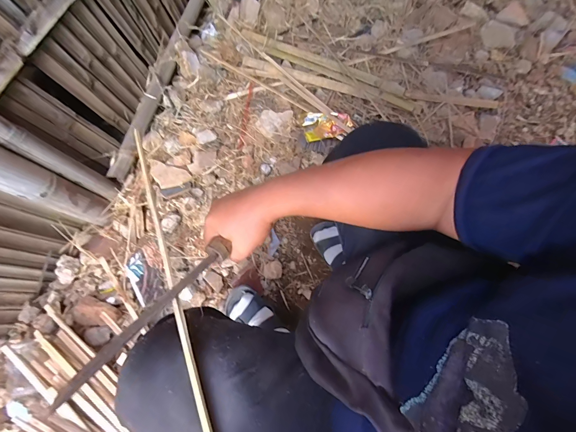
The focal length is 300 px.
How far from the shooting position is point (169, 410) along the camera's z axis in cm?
34.0

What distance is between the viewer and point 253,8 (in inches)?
41.28

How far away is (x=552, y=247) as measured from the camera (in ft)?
0.772

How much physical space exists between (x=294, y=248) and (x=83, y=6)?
2.551 feet

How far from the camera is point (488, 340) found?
24.7 centimetres

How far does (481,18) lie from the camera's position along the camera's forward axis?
2.982 feet

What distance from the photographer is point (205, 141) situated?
0.867 m

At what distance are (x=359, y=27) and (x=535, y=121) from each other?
0.601 metres

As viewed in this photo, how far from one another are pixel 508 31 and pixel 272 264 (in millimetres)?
1004

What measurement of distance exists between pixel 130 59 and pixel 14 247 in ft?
1.889

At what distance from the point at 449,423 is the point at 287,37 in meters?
1.066

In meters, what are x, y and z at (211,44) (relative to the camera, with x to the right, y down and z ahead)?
(-0.260, -0.587, 1.011)

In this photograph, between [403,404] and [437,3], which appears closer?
[403,404]

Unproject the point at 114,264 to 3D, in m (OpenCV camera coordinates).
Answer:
(-0.456, 0.128, 0.778)

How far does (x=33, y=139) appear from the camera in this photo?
610 mm

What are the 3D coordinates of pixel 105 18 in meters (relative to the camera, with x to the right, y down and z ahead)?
(-0.464, -0.500, 0.751)

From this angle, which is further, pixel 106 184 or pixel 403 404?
pixel 106 184

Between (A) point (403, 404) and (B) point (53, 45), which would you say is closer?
(A) point (403, 404)

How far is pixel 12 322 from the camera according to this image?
0.729 metres

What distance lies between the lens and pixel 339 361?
0.284 m

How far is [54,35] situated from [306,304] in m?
0.852

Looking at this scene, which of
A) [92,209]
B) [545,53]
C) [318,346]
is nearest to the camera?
[318,346]

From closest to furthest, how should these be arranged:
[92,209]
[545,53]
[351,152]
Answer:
[351,152] < [92,209] < [545,53]
